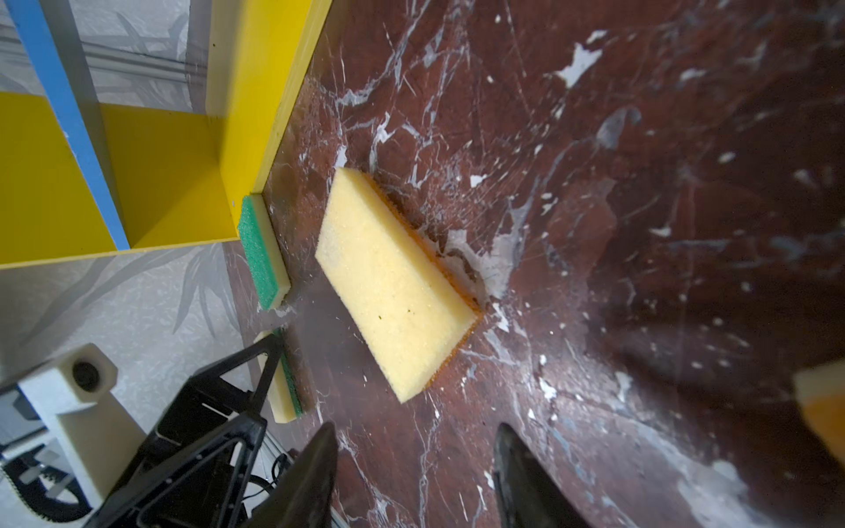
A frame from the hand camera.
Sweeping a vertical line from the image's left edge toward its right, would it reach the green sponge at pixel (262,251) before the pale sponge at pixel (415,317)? yes
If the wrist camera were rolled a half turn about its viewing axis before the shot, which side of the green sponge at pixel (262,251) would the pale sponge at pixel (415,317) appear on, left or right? left
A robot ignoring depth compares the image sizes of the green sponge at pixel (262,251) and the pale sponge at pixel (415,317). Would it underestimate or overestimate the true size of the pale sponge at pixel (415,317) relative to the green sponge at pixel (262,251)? overestimate
